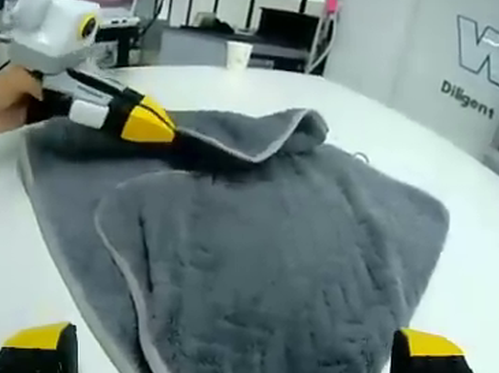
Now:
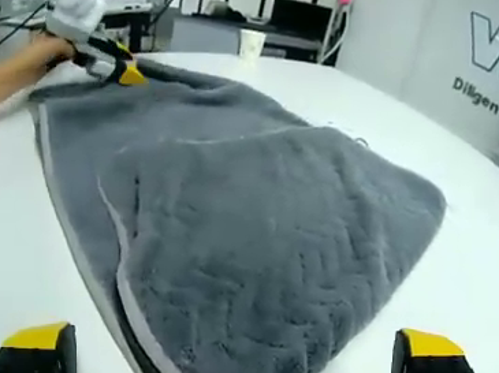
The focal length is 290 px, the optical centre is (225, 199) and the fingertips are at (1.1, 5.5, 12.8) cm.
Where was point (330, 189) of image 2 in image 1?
[339, 214]
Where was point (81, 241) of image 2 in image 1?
[86, 293]
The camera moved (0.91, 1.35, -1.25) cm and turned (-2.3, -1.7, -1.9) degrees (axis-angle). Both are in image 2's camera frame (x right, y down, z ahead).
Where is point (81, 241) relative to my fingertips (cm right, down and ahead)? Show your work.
Same point in image 1: (86, 293)
Lens distortion: too large to triangulate
Depth ≈ 16.9 cm
Right of the camera ≈ -9.3 cm
Down from the camera ≈ 2.7 cm
From the fingertips = (right, down, depth) - fingertips = (-9.3, 2.7, 16.9) - (1.1, 5.5, 12.8) = (-10.4, -2.8, 4.1) cm
Is that point where the fingertips would close? no
